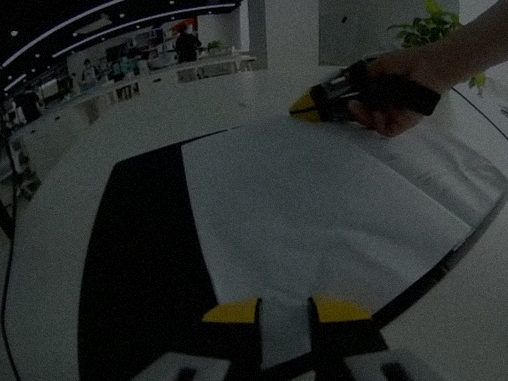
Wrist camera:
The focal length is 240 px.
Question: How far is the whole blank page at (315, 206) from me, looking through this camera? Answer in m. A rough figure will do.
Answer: 0.2

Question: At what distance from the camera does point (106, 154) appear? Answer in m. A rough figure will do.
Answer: 0.4

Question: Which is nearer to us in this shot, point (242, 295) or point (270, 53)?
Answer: point (242, 295)

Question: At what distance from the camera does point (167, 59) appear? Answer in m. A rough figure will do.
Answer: 3.9

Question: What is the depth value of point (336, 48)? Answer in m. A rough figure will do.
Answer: 2.9

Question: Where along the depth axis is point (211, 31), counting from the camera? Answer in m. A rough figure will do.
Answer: 5.4

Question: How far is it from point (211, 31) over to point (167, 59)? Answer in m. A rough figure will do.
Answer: 2.5

